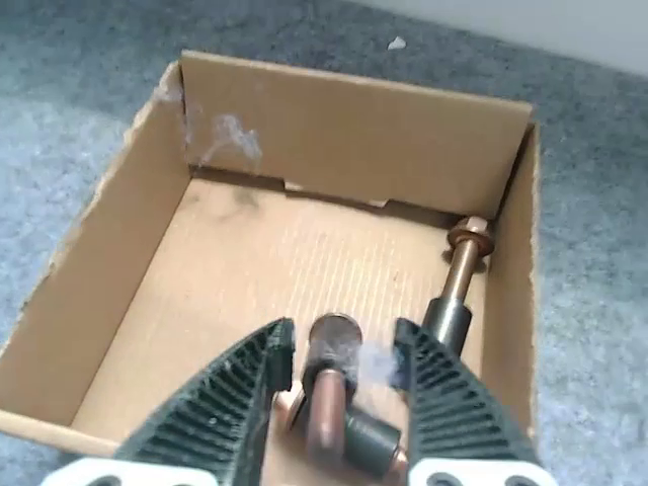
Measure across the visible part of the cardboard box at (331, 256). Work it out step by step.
Physical size ≈ 15.8 cm
Opposite edges: (58, 251), (533, 261)
Size in the image = √((533 − 58)² + (261 − 251)²) = 475 px
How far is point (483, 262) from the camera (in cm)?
20.3
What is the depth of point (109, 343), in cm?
18.3
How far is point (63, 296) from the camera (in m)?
0.153
